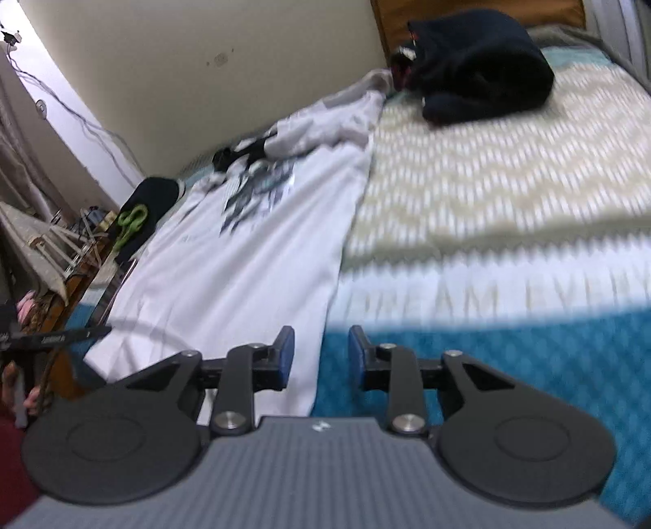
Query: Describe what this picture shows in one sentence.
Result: A gripper is in front of a bed with a white T-shirt laid out on a blue, white and beige patterned cover, and a folded dark garment lies farther back.
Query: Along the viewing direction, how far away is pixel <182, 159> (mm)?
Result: 756
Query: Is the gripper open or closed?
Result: The gripper is open, with a gap between its two fingers.
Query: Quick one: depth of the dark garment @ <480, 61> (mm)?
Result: 216
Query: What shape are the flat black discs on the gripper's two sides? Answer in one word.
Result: Round
